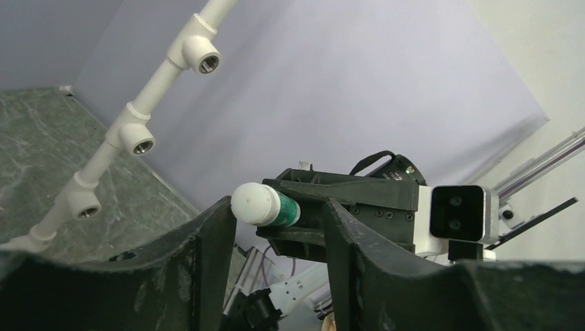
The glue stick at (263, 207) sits 1.1 inches from the gripper's fingertips.
